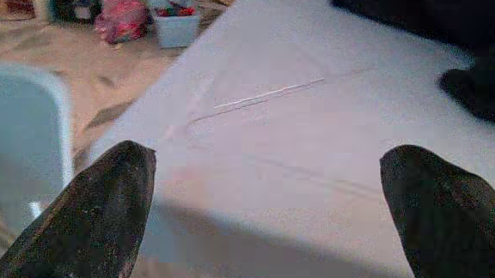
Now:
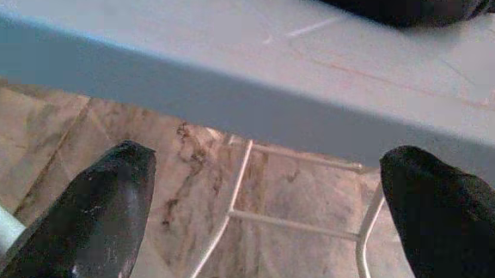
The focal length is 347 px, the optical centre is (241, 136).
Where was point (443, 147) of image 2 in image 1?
out of view
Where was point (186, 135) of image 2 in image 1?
hidden
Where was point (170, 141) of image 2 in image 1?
hidden
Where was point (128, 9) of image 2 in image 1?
[290, 170]
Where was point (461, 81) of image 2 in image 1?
out of view
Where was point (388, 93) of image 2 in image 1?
out of view
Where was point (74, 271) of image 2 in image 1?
on the gripper
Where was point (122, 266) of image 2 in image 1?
on the gripper
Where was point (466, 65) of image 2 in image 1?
out of view
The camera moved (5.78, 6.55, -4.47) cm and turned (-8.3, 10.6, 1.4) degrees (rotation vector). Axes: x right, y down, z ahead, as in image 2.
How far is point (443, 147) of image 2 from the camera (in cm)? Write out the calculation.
Same point in image 1: out of view, so can't triangulate
Estimated depth ≈ 19.8 cm
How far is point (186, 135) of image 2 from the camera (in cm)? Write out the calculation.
Same point in image 1: hidden, so can't triangulate
Estimated depth ≈ 113.9 cm
